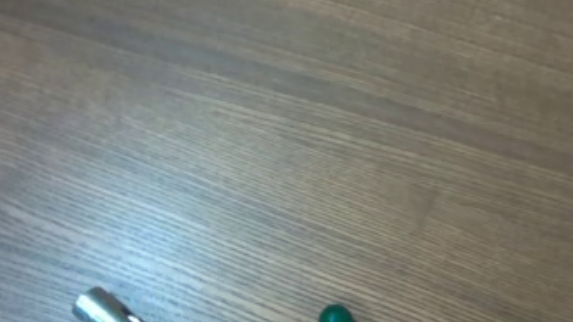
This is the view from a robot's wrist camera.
Can you tell if the surface at (433, 49) is closer to the camera than the surface at (181, 284)?
No
For the log: distance between the surface at (433, 49) and the surface at (421, 118)? Round it.
The segment joining the surface at (433, 49) and the surface at (421, 118) has a length of 5 cm.
How far is the surface at (482, 0) from me, looking through this camera? Round it.
The depth of the surface at (482, 0) is 35 cm.
I'd like the distance from the camera to the surface at (447, 181). Round it.
The surface at (447, 181) is at a depth of 30 cm.
Which one is less deep in the scene, the surface at (468, 319) or the surface at (421, 118)?
Between the surface at (468, 319) and the surface at (421, 118), the one more in the foreground is the surface at (468, 319).
